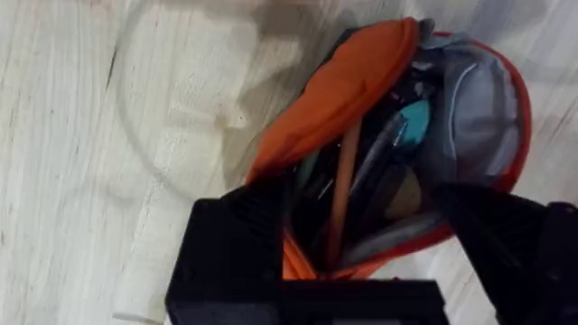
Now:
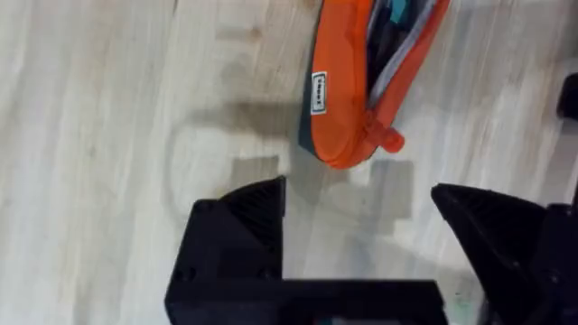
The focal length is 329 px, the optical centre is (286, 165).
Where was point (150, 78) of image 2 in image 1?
[73, 163]
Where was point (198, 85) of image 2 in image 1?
[137, 179]
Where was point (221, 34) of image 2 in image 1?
[171, 120]
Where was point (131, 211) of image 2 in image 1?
[53, 305]
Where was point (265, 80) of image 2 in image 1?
[224, 185]
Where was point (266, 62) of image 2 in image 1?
[229, 163]
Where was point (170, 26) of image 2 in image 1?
[101, 100]
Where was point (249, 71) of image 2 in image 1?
[205, 171]
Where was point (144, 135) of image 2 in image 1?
[66, 228]
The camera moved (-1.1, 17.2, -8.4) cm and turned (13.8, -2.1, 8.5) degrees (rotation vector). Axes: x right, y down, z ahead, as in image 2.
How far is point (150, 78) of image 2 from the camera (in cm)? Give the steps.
Same point in image 1: (73, 163)
Lens distortion: small
With the camera's turn undone = (73, 163) rotated by (-13.8, 2.1, -8.5) degrees = (90, 274)
Shift in y = 274 − 78 = 196 px
Pixels from centre = 274 − 165 = 109 px
Depth = (focal length × move down − pixels from centre × move ahead) ÷ shift = (329 × 17.2 − 109 × (-8.4)) ÷ 196 = (5658.8 − (-915.6)) ÷ 196 = 6574.4 ÷ 196 = 33.5 cm
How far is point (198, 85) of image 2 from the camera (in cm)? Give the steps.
Same point in image 1: (137, 179)
Lens distortion: small
With the camera's turn undone = (137, 179) rotated by (-13.8, 2.1, -8.5) degrees = (154, 282)
Shift in y = 282 − 85 = 197 px
Pixels from centre = 282 − 165 = 117 px
Depth = (focal length × move down − pixels from centre × move ahead) ÷ shift = (329 × 17.2 − 117 × (-8.4)) ÷ 197 = (5658.8 − (-982.8)) ÷ 197 = 6641.6 ÷ 197 = 33.7 cm
